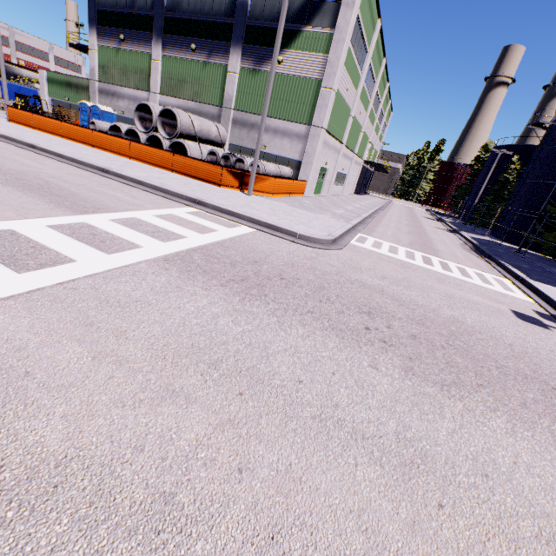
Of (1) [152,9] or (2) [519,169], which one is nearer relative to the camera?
(1) [152,9]

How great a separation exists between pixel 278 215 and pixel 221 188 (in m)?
5.05

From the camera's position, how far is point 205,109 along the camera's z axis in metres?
24.1

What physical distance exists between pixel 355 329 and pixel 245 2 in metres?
26.5

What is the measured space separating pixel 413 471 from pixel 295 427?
3.85ft

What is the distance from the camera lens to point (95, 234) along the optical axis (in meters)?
6.04

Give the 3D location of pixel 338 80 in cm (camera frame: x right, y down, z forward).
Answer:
(433, -1419, 1995)

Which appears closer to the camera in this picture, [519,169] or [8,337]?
[8,337]

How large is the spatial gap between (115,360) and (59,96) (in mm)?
40839

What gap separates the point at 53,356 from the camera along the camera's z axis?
2873 millimetres

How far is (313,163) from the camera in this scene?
21609 mm

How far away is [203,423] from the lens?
2586mm

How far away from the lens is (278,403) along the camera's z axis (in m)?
3.00

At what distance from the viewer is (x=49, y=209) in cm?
672

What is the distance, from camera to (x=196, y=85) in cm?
2383

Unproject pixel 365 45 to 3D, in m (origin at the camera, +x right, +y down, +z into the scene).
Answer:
(7.40, -19.68, 23.55)

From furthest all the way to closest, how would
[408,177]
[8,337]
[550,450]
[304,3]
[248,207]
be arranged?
1. [408,177]
2. [304,3]
3. [248,207]
4. [550,450]
5. [8,337]

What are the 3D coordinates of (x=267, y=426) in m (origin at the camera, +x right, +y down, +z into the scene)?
(-0.11, 1.45, 2.71)

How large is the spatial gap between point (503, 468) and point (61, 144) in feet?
72.1

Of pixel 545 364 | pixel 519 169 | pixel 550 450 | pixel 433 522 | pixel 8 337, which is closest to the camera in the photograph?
pixel 433 522

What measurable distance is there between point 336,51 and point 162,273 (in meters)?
21.6

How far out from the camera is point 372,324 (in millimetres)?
5191
